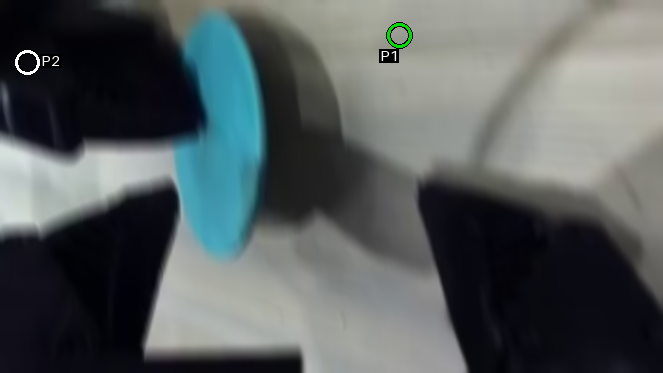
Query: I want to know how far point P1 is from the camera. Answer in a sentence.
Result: The photo places point P1 at a depth of 20.3 cm.
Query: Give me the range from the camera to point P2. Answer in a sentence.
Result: Seen from the camera, point P2 lies at a depth of 22.6 cm.
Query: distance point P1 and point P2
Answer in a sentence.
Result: Measured in 3D, the distance from point P1 to point P2 is 16.5 cm.
